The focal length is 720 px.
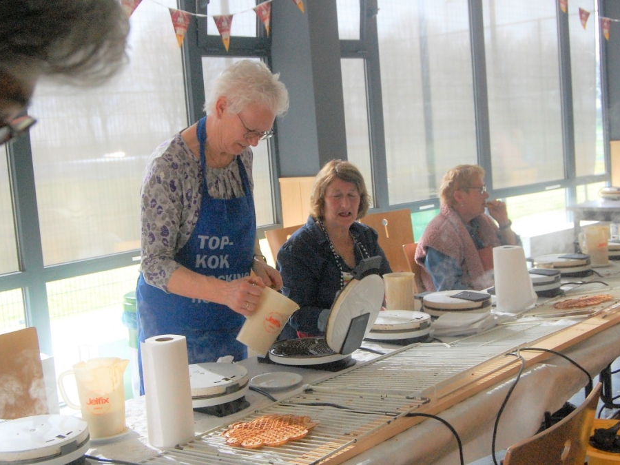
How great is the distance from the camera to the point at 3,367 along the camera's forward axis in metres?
1.87

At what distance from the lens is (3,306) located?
341 cm

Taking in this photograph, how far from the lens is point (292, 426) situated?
1329 mm

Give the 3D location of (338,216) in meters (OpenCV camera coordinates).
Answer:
(0.11, -0.06, 2.65)

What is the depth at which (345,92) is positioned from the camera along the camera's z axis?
501cm

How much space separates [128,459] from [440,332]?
1.02 m

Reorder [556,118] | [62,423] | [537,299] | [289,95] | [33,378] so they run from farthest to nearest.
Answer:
[556,118], [289,95], [537,299], [33,378], [62,423]

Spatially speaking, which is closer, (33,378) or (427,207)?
(33,378)

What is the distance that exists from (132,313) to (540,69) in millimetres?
4988

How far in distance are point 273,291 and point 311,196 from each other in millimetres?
1060

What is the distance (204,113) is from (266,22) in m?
0.64

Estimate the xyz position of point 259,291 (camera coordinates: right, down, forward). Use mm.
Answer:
(-119, 139, 1691)

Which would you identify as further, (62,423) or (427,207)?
(427,207)

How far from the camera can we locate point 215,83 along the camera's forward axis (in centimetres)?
201

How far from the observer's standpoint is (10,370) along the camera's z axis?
1904 mm

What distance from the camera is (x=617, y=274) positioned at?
9.08 feet

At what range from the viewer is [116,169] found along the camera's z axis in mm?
3818

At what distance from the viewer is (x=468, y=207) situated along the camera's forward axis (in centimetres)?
334

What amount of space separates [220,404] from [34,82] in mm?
1105

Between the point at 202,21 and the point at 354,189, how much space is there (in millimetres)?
1988

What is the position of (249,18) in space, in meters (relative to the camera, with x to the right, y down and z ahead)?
(-0.37, -1.33, 4.47)

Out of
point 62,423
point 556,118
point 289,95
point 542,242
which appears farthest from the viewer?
point 556,118

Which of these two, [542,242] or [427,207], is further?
[427,207]
